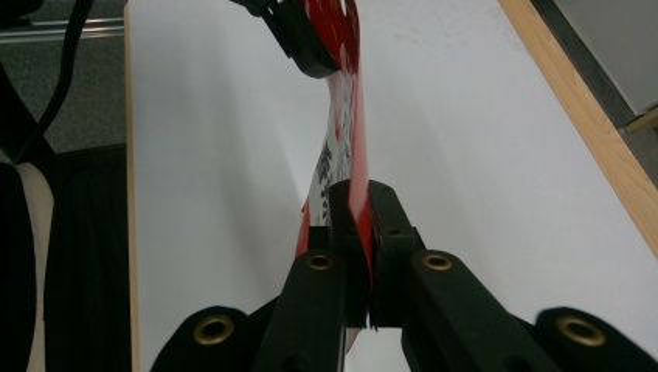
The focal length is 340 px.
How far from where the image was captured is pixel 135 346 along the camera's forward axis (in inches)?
10.01

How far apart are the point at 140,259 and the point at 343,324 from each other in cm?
27.2

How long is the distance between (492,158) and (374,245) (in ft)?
1.123

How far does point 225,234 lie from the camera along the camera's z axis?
298mm

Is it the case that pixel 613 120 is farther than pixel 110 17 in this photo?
Yes

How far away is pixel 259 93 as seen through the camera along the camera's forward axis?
0.367 metres

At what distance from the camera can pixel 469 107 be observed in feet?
1.316

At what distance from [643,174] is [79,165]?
71.5cm

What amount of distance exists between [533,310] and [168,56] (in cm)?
45.1

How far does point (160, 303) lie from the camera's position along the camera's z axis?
0.268 m

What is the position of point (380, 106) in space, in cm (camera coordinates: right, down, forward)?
(6.0, -9.0, 38.3)

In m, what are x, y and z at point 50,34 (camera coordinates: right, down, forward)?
(-0.935, -0.508, 1.127)

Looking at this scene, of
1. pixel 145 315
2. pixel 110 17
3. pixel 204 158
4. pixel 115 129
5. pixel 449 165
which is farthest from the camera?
pixel 110 17

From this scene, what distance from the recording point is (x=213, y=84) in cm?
36.3

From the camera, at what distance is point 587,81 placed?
133.4cm

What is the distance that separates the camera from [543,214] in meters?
0.353

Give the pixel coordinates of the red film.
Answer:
(353, 210)

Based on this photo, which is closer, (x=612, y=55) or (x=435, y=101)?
(x=435, y=101)
